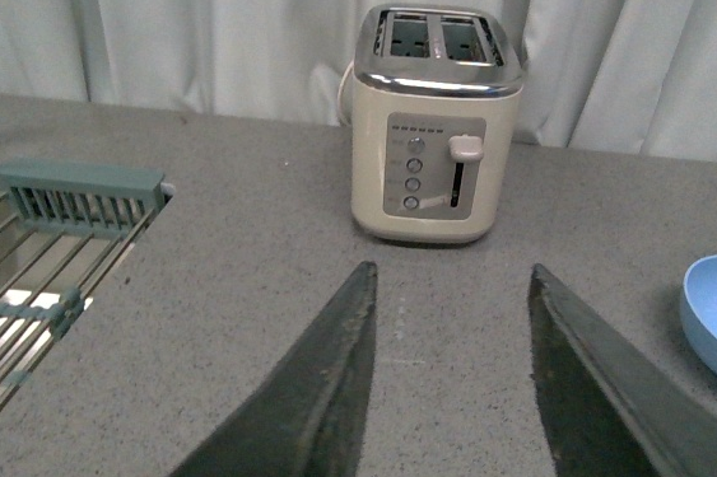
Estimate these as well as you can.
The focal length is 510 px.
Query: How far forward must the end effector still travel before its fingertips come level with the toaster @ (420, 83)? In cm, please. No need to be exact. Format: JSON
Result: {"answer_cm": 32}
